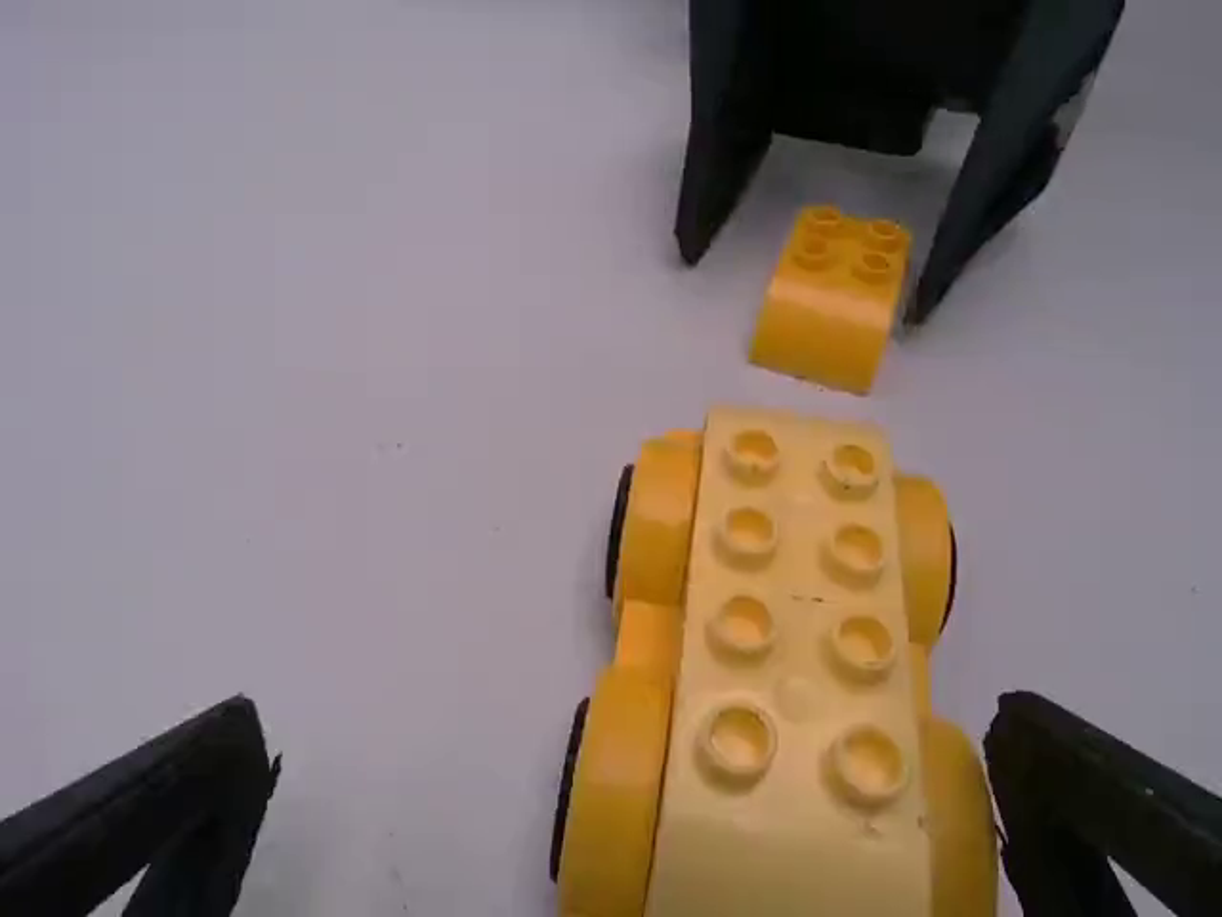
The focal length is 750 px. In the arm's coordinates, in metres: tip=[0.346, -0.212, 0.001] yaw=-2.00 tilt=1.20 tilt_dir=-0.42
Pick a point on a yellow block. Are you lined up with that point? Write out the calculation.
Yellow block: at (837, 281)
Spot straight below the gripper: (631, 754)
Error right in the picture: about 0.053 m
Error up in the picture: about 0.124 m
Picture right, in the arm's axes = (cos(yaw), sin(yaw)) = (cos(-2.00), sin(-2.00)) = (-0.416, -0.909)
Picture up, in the arm's axes = (-sin(yaw), cos(yaw)) = (0.909, -0.416)
Move = error right * picture right + error up * picture up = 0.053 * (-0.416, -0.909) + 0.124 * (0.909, -0.416) = (0.091, -0.100) m
Goal = tip + move = (0.346, -0.212) + (0.091, -0.100) = (0.437, -0.312) m
Length of the move = sqrt(0.091^2 + (-0.100)^2) = 0.135 m
Lined up (within 0.02 m)? 0.135 >= 0.02, so no
